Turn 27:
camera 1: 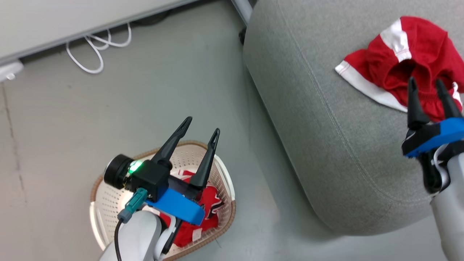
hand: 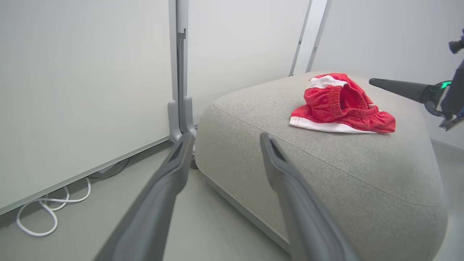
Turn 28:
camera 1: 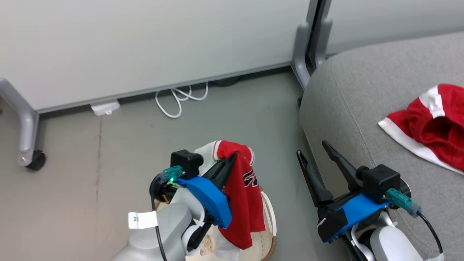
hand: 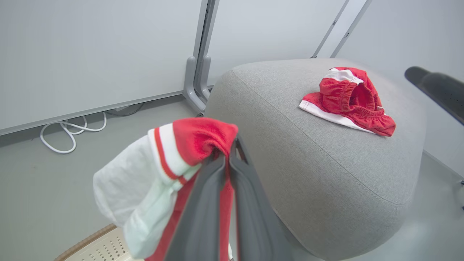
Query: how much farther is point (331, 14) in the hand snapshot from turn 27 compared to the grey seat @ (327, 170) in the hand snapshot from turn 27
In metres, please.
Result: 0.885 meters
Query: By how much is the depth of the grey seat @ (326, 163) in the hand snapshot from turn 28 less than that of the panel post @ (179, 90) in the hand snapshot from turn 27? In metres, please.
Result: 0.386 meters
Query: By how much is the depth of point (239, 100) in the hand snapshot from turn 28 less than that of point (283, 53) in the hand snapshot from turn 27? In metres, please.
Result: 0.787 meters
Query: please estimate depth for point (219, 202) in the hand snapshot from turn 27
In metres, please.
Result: 0.605 meters
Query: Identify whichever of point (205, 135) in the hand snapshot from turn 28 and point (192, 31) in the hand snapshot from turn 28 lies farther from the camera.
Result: point (192, 31) in the hand snapshot from turn 28
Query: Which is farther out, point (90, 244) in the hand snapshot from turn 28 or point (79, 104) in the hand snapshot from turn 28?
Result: point (79, 104) in the hand snapshot from turn 28
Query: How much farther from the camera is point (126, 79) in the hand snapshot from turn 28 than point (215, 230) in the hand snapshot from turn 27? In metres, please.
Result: 0.081 meters
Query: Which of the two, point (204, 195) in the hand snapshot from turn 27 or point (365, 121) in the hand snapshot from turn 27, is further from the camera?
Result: point (204, 195) in the hand snapshot from turn 27
